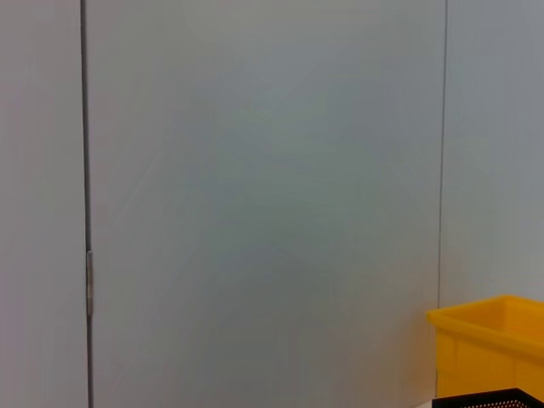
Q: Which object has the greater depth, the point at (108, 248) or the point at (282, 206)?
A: The point at (282, 206).
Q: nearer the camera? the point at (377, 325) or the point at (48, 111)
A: The point at (48, 111).
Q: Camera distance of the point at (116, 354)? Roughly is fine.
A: 38 cm.
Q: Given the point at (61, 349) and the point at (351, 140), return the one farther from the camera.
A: The point at (351, 140).
